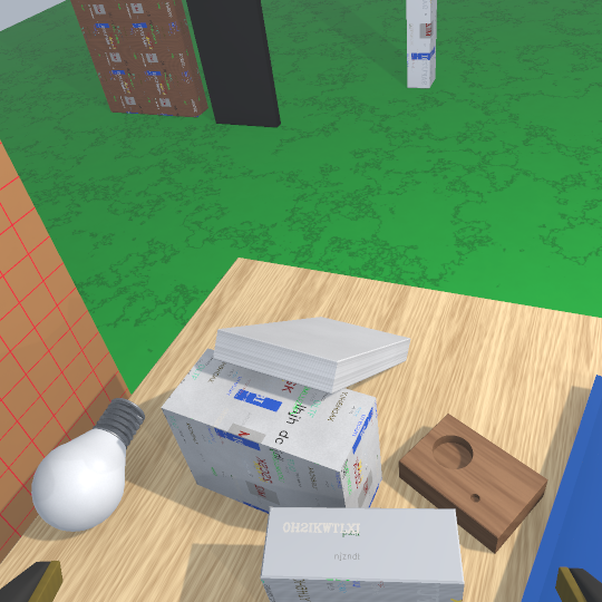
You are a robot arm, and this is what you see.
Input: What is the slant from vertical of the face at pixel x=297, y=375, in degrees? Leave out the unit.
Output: 39
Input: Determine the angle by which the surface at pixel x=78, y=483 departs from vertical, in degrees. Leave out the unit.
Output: 51
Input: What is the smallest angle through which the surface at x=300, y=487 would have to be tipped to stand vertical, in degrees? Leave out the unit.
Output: 0
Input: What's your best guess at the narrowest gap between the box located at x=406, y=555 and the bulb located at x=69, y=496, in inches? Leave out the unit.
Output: 4.1
